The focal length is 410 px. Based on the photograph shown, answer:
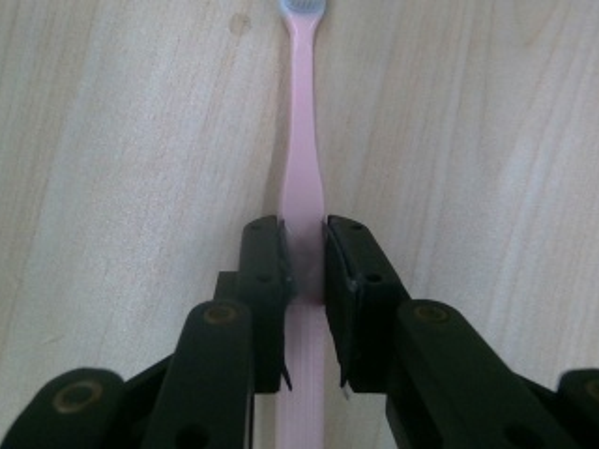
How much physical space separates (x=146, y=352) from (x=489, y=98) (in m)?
0.120

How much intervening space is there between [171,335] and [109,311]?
0.018 m

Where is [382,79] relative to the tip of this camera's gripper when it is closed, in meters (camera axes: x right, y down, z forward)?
(0.024, -0.048, 0.002)

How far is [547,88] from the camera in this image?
0.404 feet

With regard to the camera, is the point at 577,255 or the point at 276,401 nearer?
the point at 276,401

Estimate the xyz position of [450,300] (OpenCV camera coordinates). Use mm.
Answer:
(42, 22, 119)

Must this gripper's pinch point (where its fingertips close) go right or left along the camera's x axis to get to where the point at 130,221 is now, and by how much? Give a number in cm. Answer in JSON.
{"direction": "left", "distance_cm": 4.6}

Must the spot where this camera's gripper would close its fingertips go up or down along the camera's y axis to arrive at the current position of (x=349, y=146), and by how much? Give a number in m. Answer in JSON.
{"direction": "up", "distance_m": 0.029}

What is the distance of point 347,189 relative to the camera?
11.5 cm

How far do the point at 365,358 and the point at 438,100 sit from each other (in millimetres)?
78

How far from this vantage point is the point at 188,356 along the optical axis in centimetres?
5.8

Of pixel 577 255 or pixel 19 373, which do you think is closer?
pixel 19 373

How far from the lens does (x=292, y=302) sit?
94mm

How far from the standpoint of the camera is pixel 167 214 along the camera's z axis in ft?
0.356

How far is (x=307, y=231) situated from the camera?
0.097 m

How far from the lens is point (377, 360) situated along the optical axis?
0.077 meters

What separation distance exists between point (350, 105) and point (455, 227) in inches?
1.79

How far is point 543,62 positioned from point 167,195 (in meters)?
0.114

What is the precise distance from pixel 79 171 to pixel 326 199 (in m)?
0.067

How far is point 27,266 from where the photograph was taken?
103 millimetres

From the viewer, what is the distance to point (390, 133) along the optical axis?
11.7 centimetres

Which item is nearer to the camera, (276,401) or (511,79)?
(276,401)

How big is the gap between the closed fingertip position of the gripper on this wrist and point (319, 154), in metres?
0.028

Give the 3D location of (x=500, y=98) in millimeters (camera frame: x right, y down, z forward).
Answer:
(57, -36, 121)

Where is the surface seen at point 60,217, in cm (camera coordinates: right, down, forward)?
(-6.5, -0.2, 10.4)
